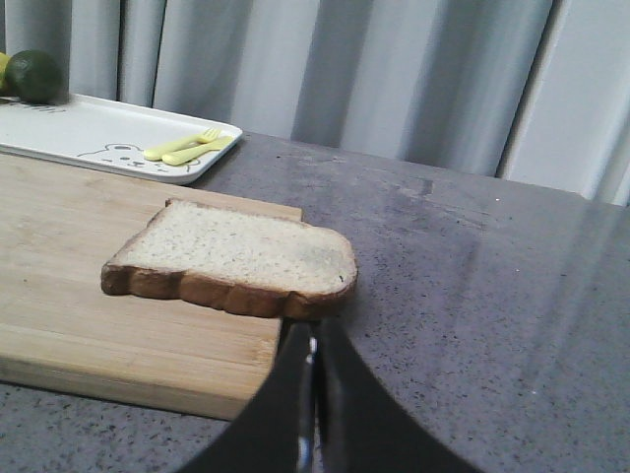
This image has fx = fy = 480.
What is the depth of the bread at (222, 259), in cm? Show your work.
True span ≈ 13.5 cm
Edge pixels: (125, 244), (355, 280)
Apparent span = √((355 − 125)² + (280 − 244)²) = 233 px
Distance from the camera = focal length × true span ÷ apparent span = 480 × 13.5 ÷ 233 = 27.8 cm
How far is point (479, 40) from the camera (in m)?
0.71
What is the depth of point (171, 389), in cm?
21.0
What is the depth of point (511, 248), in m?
0.48
